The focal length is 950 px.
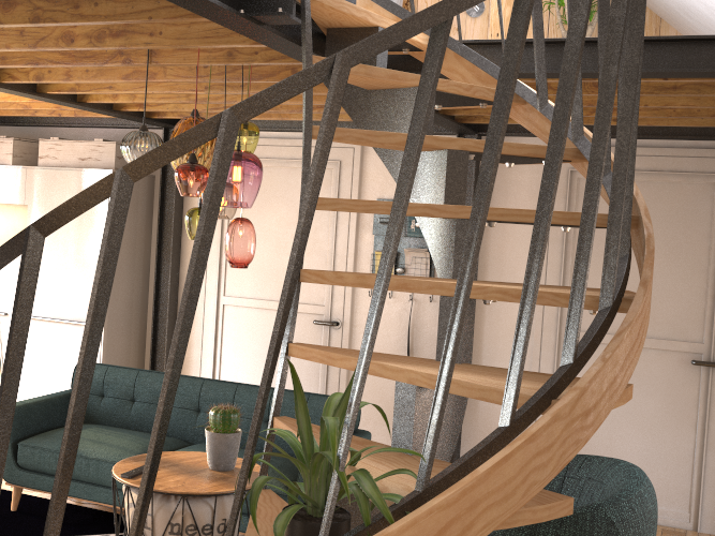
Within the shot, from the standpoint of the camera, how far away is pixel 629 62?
256cm

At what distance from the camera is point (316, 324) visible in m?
6.64

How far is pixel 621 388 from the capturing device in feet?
7.78

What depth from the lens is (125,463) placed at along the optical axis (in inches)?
162

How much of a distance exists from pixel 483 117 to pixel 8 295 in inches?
147

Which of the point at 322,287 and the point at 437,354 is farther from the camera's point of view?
the point at 322,287

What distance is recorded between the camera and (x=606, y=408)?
230 cm

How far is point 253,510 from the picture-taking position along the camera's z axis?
1985mm

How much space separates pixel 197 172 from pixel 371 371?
163cm

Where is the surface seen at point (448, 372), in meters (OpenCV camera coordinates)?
(0.19, 0.22, 2.05)

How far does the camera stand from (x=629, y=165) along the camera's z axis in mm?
2700

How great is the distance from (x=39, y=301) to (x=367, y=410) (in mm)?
2520

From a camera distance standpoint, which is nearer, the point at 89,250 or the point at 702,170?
the point at 702,170

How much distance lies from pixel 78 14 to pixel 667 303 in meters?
4.05

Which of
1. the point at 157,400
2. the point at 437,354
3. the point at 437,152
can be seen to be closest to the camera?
the point at 437,354

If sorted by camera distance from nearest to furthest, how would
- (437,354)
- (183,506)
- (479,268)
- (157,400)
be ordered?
(437,354), (183,506), (157,400), (479,268)

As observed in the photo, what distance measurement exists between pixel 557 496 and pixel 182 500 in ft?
6.38

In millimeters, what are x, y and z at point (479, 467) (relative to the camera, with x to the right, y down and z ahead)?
(259, 427, 2057)

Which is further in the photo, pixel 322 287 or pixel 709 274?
pixel 322 287

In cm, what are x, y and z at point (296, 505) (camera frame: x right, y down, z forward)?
(-13, 52, 208)

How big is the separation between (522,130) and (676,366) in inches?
68.1

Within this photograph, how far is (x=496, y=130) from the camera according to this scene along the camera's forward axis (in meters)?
2.10

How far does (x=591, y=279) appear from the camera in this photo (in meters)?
6.09
